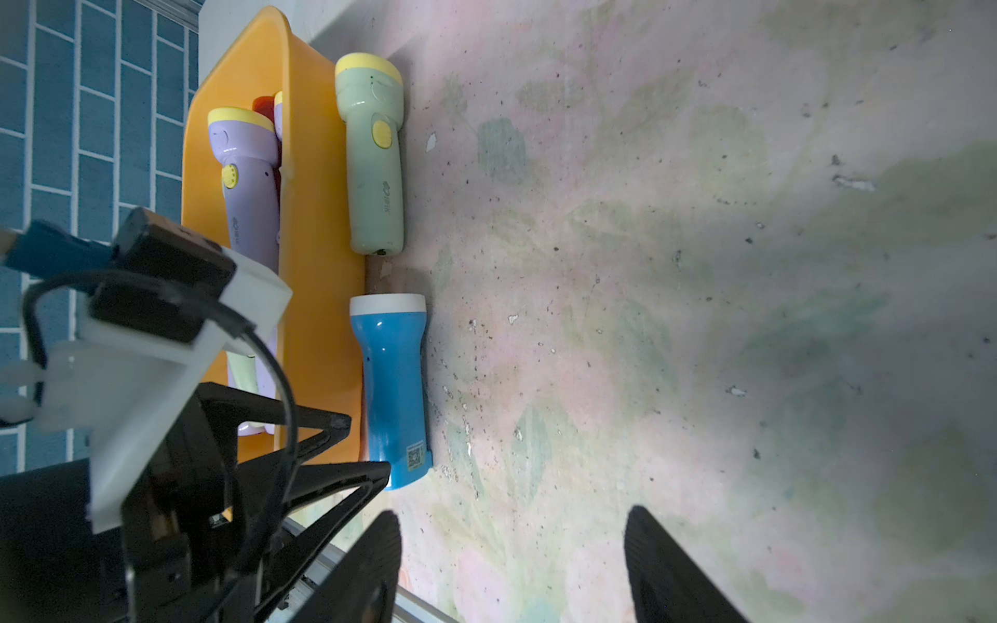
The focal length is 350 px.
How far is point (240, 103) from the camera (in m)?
0.329
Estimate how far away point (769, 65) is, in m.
0.139
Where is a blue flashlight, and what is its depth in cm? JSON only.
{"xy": [386, 316], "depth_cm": 21.6}
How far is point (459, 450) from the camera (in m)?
0.231
